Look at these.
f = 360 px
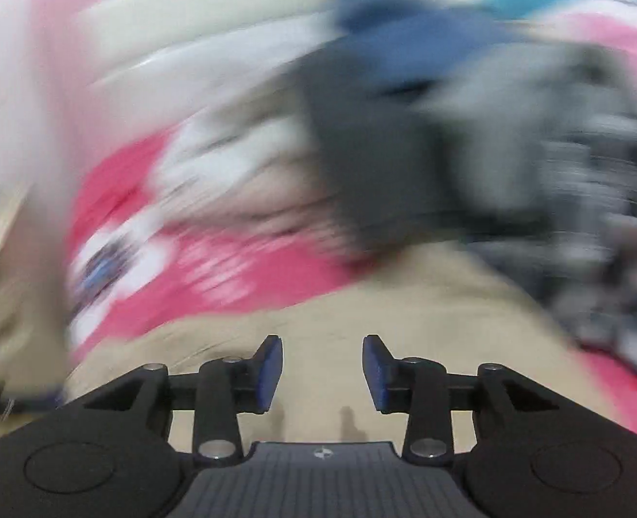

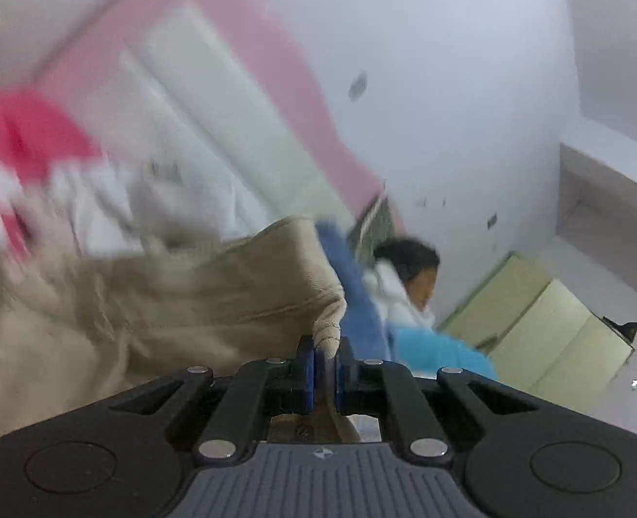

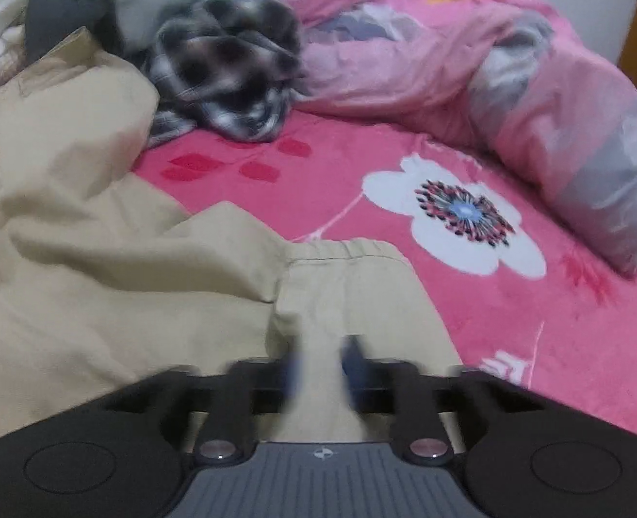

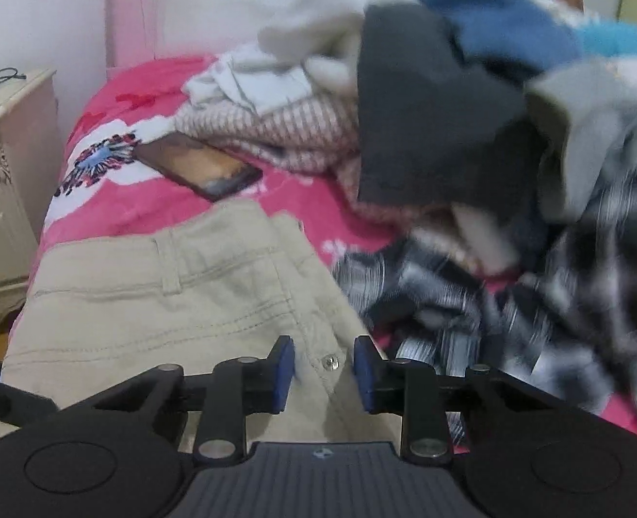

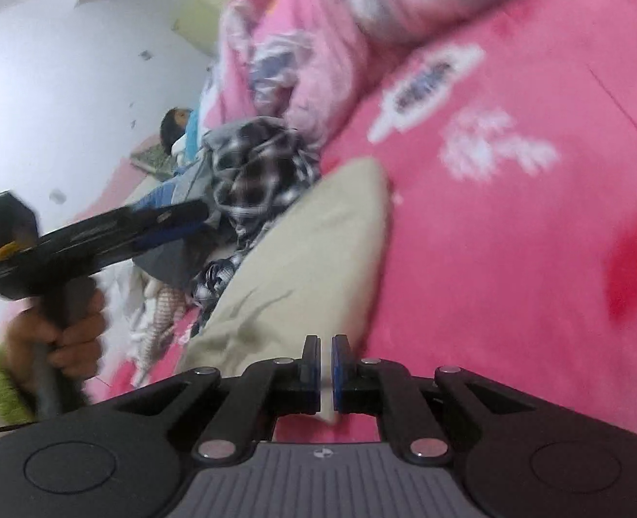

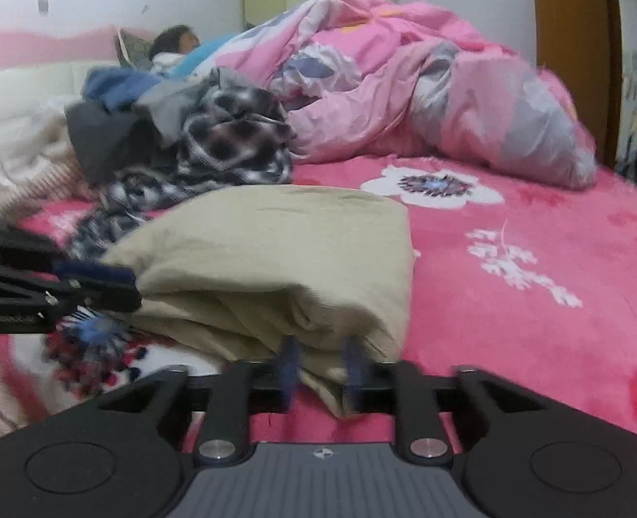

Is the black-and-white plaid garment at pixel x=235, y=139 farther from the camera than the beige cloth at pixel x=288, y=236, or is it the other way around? The black-and-white plaid garment.
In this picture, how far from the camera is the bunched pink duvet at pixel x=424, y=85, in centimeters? Approx. 75.1 cm.
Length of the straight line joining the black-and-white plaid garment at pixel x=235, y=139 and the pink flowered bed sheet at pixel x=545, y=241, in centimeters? Approx. 52.3 cm.
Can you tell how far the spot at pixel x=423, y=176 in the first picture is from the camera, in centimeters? Approx. 31.6 cm.
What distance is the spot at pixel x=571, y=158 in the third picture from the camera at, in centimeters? Approx. 44.0 cm.
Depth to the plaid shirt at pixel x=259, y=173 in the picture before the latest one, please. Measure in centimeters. Approx. 69.6 cm.
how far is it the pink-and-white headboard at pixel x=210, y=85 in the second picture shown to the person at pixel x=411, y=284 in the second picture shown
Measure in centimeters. Approx. 78.6 cm.
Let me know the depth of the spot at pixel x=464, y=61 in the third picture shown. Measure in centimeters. Approx. 52.2 cm.
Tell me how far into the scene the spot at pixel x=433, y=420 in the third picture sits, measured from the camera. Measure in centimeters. Approx. 6.9 cm.
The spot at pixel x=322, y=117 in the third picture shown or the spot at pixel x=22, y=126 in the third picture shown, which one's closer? The spot at pixel x=22, y=126 in the third picture shown.
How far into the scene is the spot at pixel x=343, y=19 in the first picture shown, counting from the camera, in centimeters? Approx. 41.6 cm.
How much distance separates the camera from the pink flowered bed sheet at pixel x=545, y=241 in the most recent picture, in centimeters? Approx. 37.4 cm.
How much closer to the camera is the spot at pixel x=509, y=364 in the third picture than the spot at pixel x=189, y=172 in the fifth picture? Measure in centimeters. 58.3 cm.
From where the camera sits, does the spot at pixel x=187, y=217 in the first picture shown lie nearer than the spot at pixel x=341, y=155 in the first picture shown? No.
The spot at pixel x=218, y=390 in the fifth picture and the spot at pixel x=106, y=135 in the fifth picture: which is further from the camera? The spot at pixel x=106, y=135 in the fifth picture.
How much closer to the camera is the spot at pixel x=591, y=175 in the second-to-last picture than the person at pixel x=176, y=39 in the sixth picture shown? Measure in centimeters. 110.3 cm.
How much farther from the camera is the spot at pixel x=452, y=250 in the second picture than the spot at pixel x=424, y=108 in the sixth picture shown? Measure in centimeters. 109.5 cm.
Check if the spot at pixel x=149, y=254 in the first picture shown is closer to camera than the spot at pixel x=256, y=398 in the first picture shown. No.
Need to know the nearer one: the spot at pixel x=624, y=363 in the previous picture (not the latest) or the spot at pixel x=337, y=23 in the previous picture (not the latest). The spot at pixel x=624, y=363 in the previous picture (not the latest).
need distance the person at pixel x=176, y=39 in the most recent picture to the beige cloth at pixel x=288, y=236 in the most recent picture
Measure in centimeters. Approx. 147.0 cm.
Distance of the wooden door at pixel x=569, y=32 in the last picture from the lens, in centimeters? Approx. 166.5 cm.
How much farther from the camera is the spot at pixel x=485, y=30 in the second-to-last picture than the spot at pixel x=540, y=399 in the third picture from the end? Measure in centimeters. 40.2 cm.
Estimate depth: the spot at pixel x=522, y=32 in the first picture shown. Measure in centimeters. Approx. 33.3 cm.
